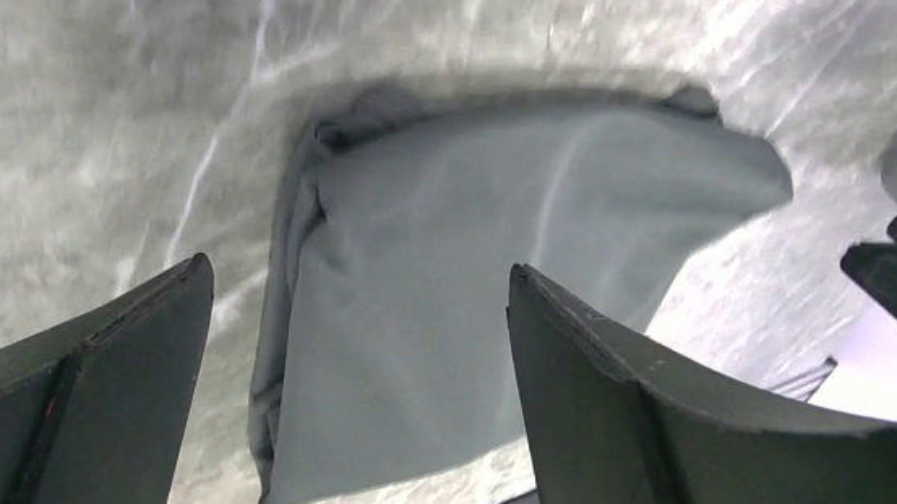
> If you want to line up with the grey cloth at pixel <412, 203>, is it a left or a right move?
right
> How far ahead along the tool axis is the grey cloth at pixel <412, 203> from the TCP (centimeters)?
5.7 cm
